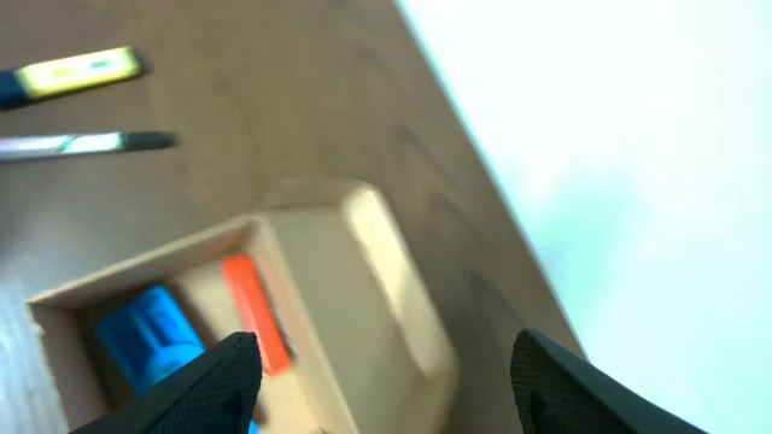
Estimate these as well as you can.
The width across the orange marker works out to 23 millimetres.
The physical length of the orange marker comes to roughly 105 millimetres.
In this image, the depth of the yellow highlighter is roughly 316 millimetres.
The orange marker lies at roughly 331 millimetres from the camera.
